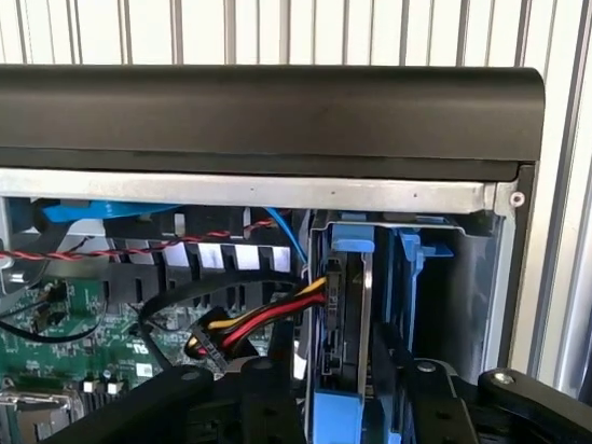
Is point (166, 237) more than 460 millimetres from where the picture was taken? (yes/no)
No.
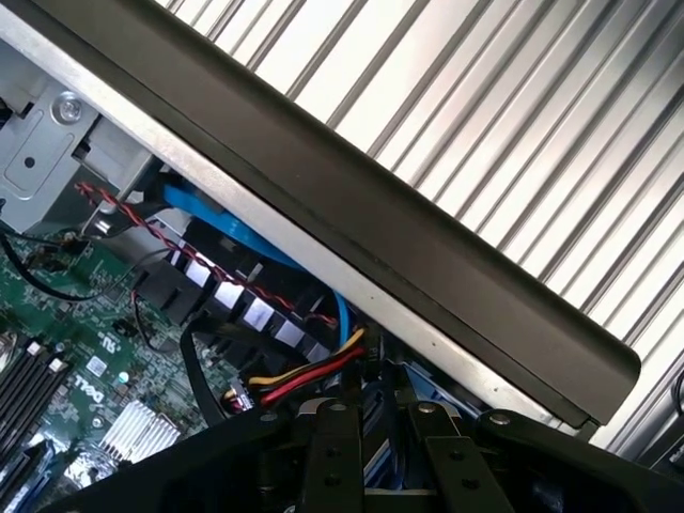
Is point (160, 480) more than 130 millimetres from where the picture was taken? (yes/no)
No.
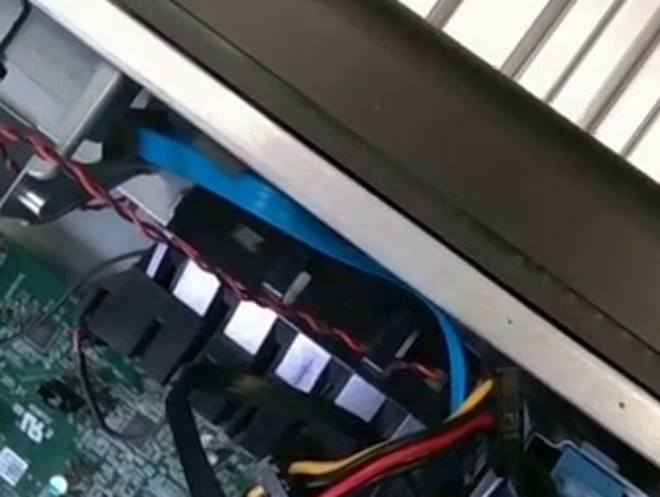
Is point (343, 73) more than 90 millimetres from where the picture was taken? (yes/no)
Yes.
